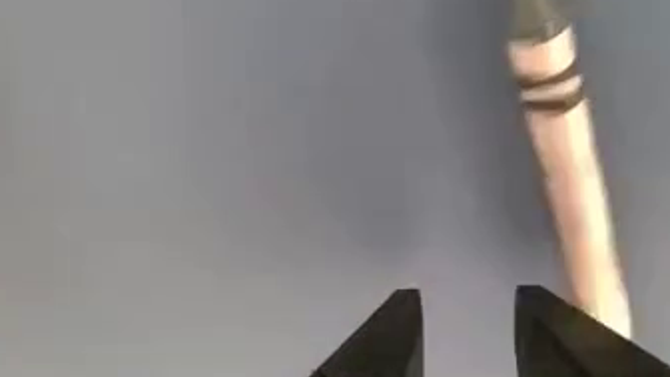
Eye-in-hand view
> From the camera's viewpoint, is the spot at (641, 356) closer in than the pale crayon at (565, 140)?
Yes.
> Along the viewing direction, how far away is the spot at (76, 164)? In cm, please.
Close to 10.7 cm.
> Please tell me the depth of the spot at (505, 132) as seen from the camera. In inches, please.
I'd estimate 4.0 in.
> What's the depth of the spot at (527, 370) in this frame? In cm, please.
I'd say 9.4 cm.
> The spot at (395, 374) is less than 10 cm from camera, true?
Yes.
